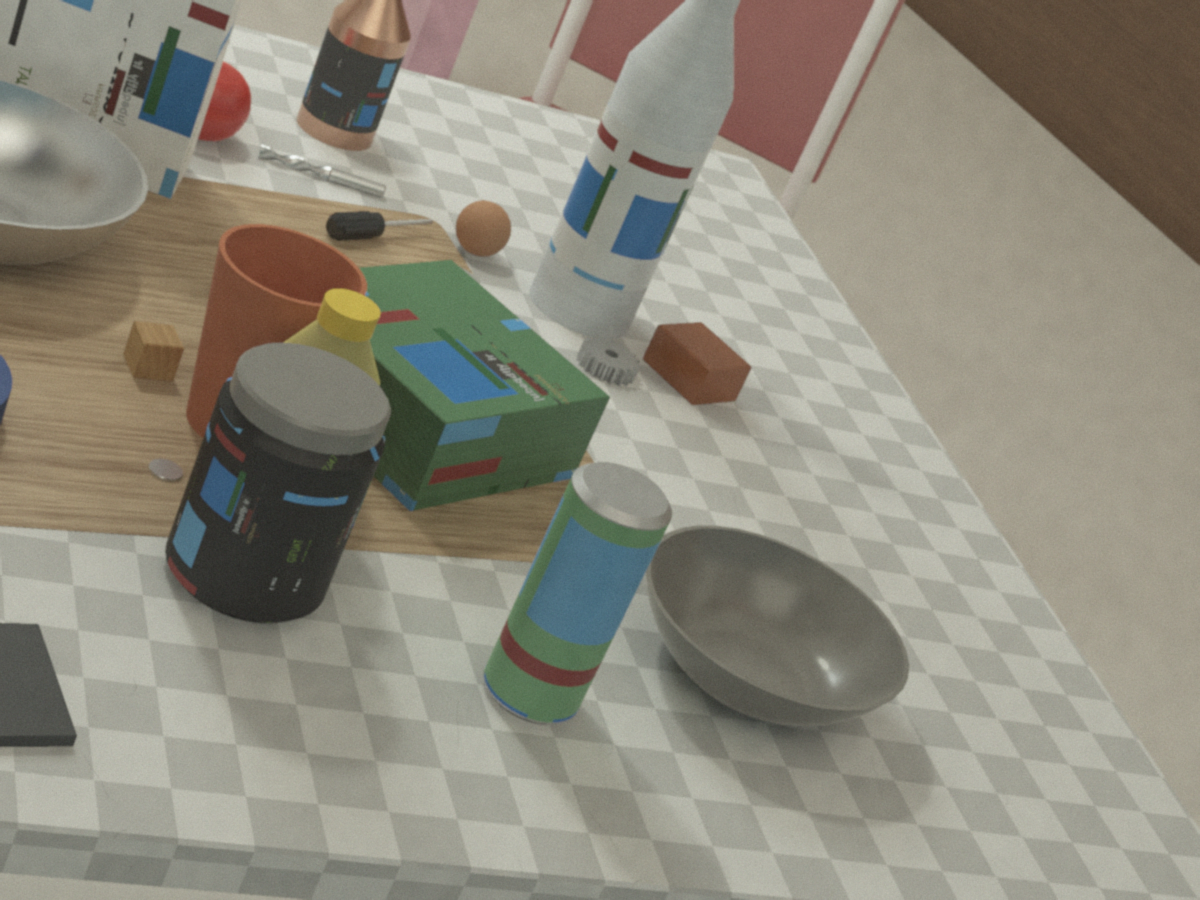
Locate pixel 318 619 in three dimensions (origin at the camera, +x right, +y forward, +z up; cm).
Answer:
(-14.4, 110.5, -8.7)

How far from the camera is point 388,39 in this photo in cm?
156.5

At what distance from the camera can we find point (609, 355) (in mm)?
1469

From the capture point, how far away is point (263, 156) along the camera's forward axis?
1534 millimetres

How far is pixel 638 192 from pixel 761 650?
0.361m

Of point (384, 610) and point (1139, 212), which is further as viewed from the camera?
point (1139, 212)

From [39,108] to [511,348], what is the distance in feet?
1.121

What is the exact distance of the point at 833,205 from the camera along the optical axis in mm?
4538

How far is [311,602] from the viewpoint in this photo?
108.8cm

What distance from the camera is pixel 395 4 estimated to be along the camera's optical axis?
156.7cm

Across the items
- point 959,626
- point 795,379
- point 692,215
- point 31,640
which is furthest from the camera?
point 692,215

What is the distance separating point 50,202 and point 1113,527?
270.2cm

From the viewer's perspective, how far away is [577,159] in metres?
1.767

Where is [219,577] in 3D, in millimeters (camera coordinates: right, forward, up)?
(-187, 1061, -63)

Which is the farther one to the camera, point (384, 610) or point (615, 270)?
point (615, 270)

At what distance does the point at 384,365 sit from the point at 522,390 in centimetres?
8.6

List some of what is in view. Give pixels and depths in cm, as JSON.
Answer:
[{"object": "bowl", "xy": [772, 628], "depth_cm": 125.3}, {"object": "block", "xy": [696, 363], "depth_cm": 146.4}]

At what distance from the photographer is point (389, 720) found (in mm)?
1058
